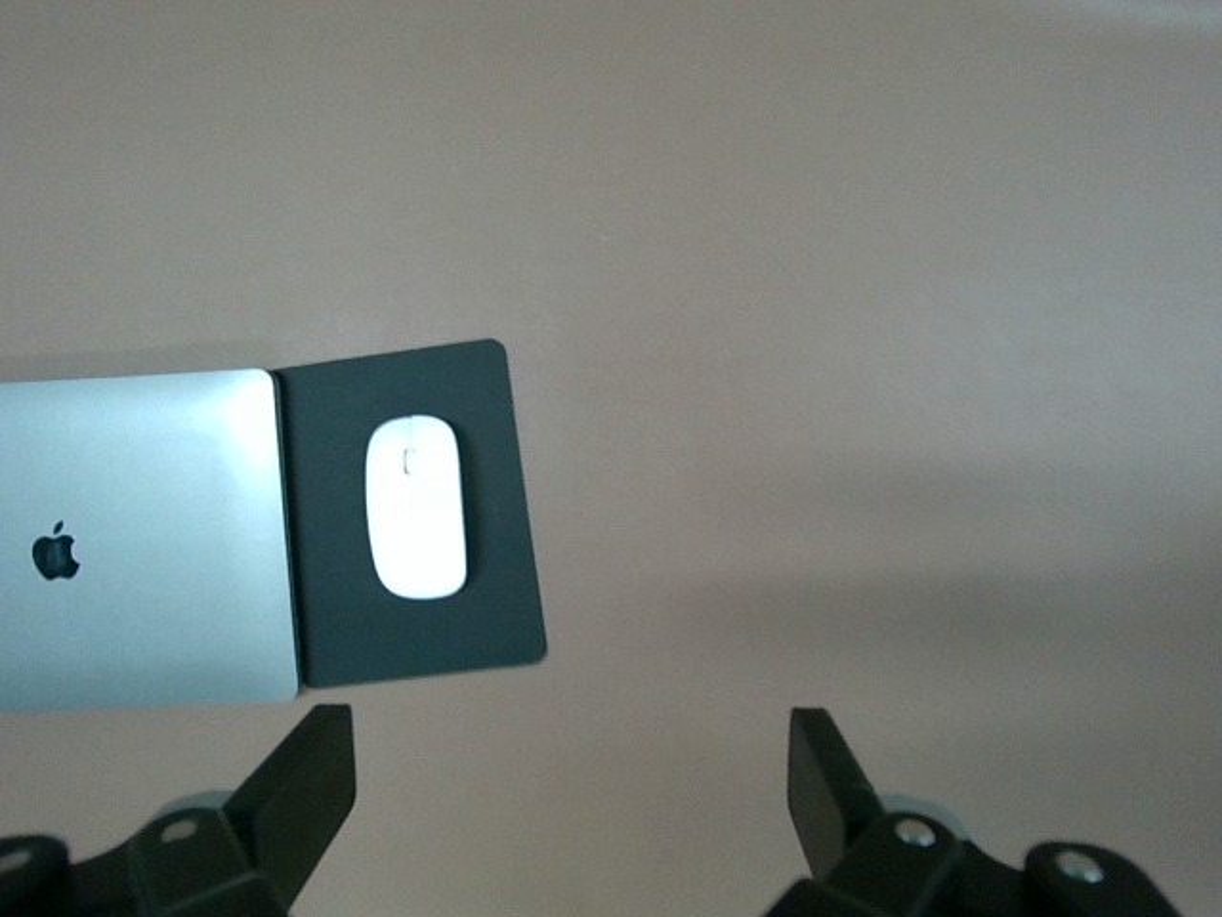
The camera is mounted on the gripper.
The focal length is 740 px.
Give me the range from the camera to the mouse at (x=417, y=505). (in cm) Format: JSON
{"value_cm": 46.0}
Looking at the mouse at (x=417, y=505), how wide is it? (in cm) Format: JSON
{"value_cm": 6.1}
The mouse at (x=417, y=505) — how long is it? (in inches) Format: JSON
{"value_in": 4.5}
